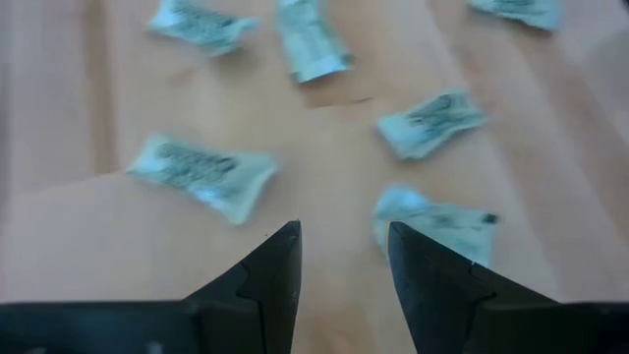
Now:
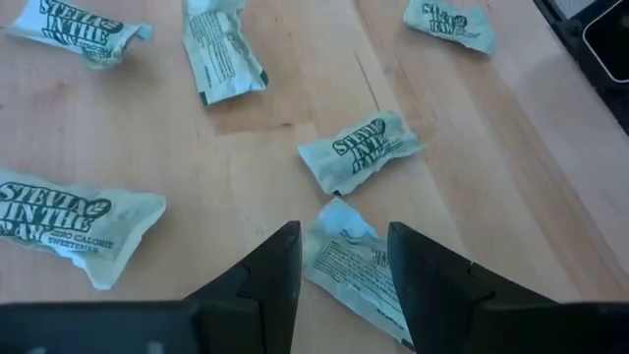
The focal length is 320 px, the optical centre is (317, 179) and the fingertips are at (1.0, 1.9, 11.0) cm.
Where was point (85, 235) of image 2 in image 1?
[219, 185]
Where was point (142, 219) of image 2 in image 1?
[257, 175]
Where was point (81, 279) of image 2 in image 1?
[217, 217]
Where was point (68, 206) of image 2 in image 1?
[204, 163]
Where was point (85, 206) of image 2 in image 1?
[216, 163]
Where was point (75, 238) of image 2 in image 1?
[212, 187]
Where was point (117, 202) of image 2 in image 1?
[238, 160]
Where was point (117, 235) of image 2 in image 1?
[241, 185]
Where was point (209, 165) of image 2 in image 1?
[303, 133]
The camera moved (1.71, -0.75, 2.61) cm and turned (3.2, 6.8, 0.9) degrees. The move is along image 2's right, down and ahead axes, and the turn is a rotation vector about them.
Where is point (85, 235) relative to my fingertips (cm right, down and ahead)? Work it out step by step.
Match in image 1: (219, 185)
Lens distortion: small
With the camera's turn undone = (219, 185) rotated by (-3.2, -6.8, -0.9) degrees = (176, 206)
Shift in x = 176 - 85 = 91 px
Pixels from centre = 176 - 317 = -141 px
Depth = (focal length · move right - pixels from centre · move ahead) / shift = (320 · 1.71 - (-141) · 2.61) / 91 = (547.2 - (-368.01)) / 91 = 915.21 / 91 = 10.1 cm
Right of the camera = (x - centre x) · depth / focal length = (85 - 317) · 10.1 / 320 = -7.3 cm
Down from the camera = (y - centre y) · depth / focal length = (235 - 179) · 10.1 / 320 = 1.8 cm
From the fingertips = (right, down, depth) - fingertips = (-7.3, 1.8, 10.1) - (1.0, 1.9, 11.0) = (-8.3, -0.1, -0.9) cm
Between the fingers? no
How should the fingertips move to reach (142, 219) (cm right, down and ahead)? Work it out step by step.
Match in image 1: (257, 175)
Lens distortion: small
With the camera's turn undone = (257, 175) rotated by (-3.2, -6.8, -0.9) degrees = (217, 194)
Shift in x = 217 - 142 = 75 px
Pixels from centre = 217 - 317 = -100 px
Depth = (focal length · move right - pixels from centre · move ahead) / shift = (320 · 1.71 - (-100) · 2.61) / 75 = (547.2 - (-261)) / 75 = 808.2 / 75 = 10.8 cm
Right of the camera = (x - centre x) · depth / focal length = (142 - 317) · 10.8 / 320 = -5.9 cm
Down from the camera = (y - centre y) · depth / focal length = (219 - 179) · 10.8 / 320 = 1.4 cm
From the fingertips = (right, down, depth) - fingertips = (-5.9, 1.4, 10.8) - (1.0, 1.9, 11.0) = (-6.9, -0.5, -0.2) cm
Between the fingers? no
